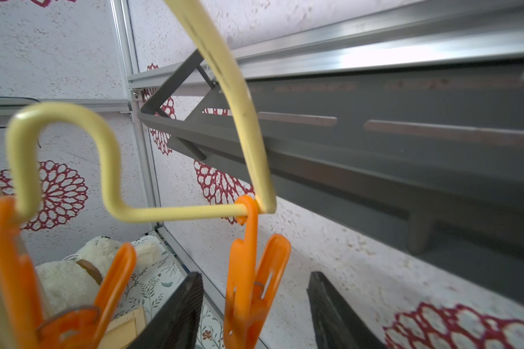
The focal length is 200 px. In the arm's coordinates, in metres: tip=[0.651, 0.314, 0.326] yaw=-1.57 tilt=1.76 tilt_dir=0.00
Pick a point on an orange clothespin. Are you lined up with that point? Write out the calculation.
Orange clothespin: at (250, 295)
Spot straight below the gripper: (256, 283)
Offset right in the picture ≈ -0.003 m
Offset up in the picture ≈ -0.005 m
Picture right, in the arm's axes = (cos(yaw), sin(yaw)) = (cos(-1.57), sin(-1.57)) = (0.001, -1.000)
Picture up, in the arm's axes = (-sin(yaw), cos(yaw)) = (1.000, 0.001)
Move = offset right × picture right + offset up × picture up = -0.003 × (0.001, -1.000) + (-0.005) × (1.000, 0.001) = (-0.005, 0.003) m
New position = tip + move = (0.651, 0.314) + (-0.005, 0.003) = (0.646, 0.317) m
Distance to move = √((-0.005)² + 0.003²) = 0.006 m
Lined up (within 0.02 m)? 0.006 < 0.02, so yes
